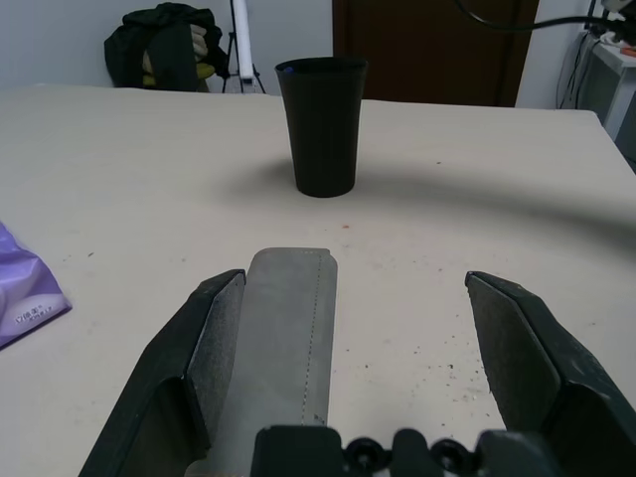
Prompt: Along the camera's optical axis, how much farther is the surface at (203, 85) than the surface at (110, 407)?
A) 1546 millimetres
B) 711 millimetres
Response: A) 1546 millimetres

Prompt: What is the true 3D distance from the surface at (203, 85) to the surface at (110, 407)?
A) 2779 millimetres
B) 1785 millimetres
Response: B) 1785 millimetres

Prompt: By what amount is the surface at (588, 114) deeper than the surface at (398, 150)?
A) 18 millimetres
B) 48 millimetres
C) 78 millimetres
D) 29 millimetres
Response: C) 78 millimetres

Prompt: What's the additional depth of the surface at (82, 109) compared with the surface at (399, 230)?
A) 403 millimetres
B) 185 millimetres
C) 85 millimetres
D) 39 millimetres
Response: A) 403 millimetres

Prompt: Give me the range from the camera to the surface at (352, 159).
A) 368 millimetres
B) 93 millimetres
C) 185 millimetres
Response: A) 368 millimetres

